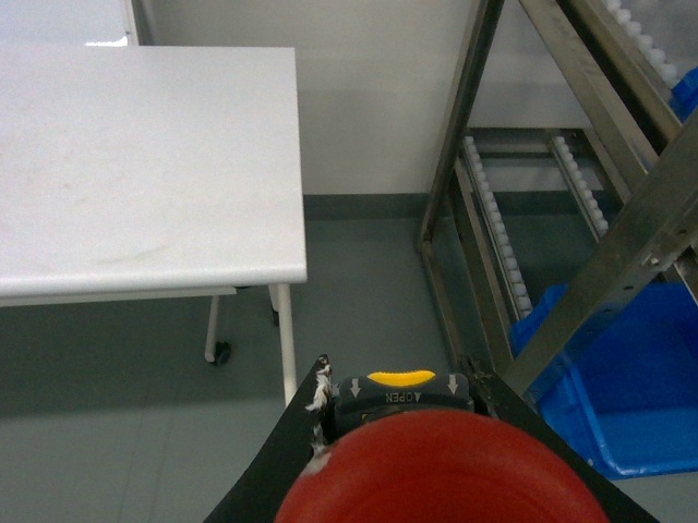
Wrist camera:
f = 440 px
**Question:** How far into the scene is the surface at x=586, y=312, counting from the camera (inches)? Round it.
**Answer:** 23

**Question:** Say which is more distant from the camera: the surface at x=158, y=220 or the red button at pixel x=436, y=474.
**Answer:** surface at x=158, y=220

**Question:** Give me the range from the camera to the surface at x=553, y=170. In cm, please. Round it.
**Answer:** 139

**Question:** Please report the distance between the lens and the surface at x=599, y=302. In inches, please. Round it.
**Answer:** 22

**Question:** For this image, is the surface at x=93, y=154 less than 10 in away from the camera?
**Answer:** No.

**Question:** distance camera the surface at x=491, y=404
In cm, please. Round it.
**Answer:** 8

